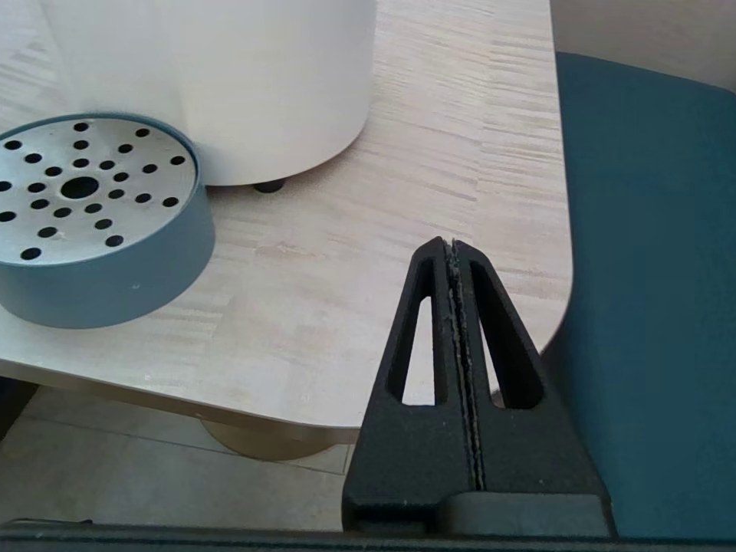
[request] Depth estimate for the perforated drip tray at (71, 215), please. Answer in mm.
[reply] 249 mm
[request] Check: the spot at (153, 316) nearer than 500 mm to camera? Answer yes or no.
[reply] Yes
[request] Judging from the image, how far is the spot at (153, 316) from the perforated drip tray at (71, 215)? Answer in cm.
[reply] 6 cm
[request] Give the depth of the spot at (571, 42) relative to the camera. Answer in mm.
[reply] 1179 mm
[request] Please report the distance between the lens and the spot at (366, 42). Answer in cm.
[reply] 32 cm
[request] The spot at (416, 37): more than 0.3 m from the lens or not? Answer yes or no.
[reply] Yes
